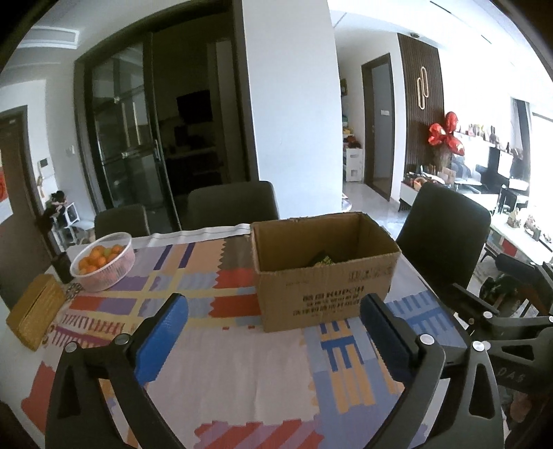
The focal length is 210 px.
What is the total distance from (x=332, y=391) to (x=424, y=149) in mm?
2770

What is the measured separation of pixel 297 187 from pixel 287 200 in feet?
0.38

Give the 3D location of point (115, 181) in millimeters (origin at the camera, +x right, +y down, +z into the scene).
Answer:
(-1395, -474, 1445)

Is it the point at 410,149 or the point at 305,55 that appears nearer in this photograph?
the point at 305,55

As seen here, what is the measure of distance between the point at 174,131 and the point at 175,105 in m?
0.21

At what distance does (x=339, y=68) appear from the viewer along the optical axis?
3.11 meters

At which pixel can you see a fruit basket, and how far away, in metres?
(104, 262), 0.469 metres

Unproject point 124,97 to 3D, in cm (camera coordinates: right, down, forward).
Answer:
(-117.3, -108.3, 109.7)

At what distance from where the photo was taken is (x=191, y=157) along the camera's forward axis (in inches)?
60.81

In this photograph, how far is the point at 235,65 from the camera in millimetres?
1044

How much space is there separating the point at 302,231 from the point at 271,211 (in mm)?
438

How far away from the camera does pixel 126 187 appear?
1.49m

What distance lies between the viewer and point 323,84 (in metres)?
1.10

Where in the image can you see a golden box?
(33, 316)

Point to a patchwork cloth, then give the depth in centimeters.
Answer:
(221, 372), 28.6 centimeters

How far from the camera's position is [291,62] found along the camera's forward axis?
1016mm

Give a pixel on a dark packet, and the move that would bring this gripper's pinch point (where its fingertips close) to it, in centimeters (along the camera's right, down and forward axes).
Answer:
(321,258), offset (10.3, 1.7, 32.0)

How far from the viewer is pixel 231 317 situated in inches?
15.39

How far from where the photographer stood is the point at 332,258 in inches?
17.90

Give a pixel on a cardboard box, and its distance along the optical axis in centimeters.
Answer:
(325, 296), 31.1 centimeters

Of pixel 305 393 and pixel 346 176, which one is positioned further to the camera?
pixel 346 176
